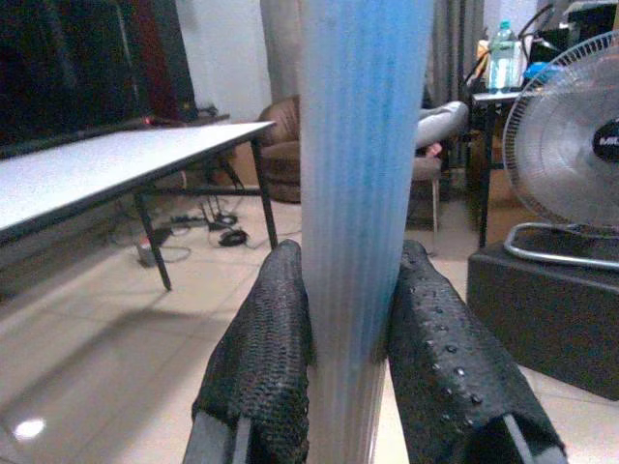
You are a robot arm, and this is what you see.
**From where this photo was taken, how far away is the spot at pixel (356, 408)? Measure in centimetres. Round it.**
9

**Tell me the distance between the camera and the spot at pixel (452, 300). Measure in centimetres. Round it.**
7

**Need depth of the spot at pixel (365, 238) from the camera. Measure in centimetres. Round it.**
7

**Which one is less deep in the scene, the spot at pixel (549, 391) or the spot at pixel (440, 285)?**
spot at pixel (440, 285)

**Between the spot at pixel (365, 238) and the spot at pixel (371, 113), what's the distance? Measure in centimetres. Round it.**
2

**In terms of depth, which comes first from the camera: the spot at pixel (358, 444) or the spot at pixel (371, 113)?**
spot at pixel (371, 113)

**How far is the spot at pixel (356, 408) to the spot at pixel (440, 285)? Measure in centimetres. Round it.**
4

